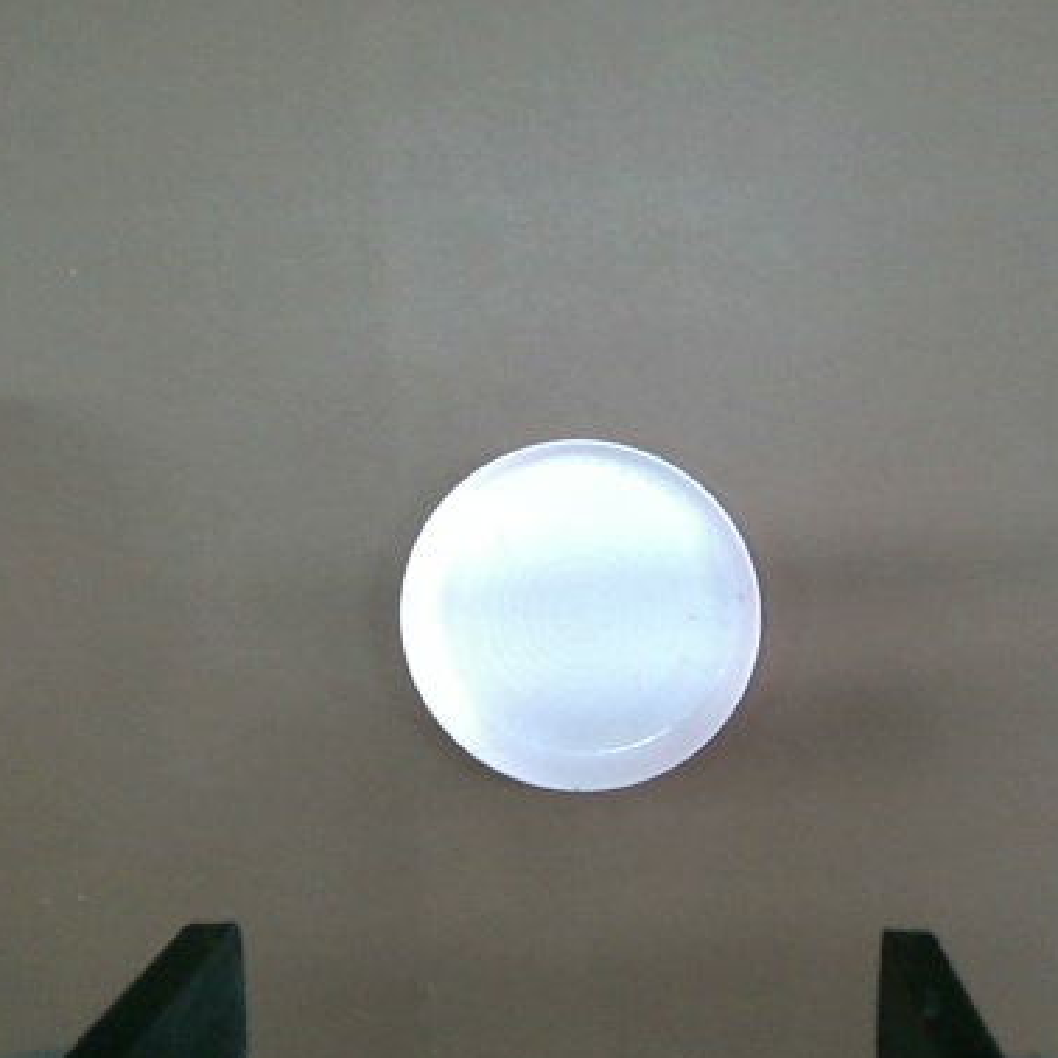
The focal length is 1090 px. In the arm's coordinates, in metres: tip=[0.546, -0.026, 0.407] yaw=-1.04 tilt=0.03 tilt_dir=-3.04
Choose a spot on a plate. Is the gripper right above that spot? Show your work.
Plate: pixel (577, 583)
Where the gripper would land: (625, 566)
Gap right in the picture ~ -0.025 m
Gap up in the picture ~ -0.010 m
Picture right, in the arm's axes = (cos(yaw), sin(yaw)) = (cos(-1.04), sin(-1.04)) = (0.506, -0.862)
Picture up, in the arm's axes = (-sin(yaw), cos(yaw)) = (0.862, 0.506)
Move = gap right * picture right + gap up * picture up = -0.025 * (0.506, -0.862) + (-0.010) * (0.862, 0.506) = (-0.021, 0.016) m
New position = tip + move = (0.546, -0.026) + (-0.021, 0.016) = (0.525, -0.010) m
Length of the move = sqrt((-0.021)**2 + 0.016**2) = 0.026 m
Lined up (within 0.02 m)? 0.026 >= 0.02, so no
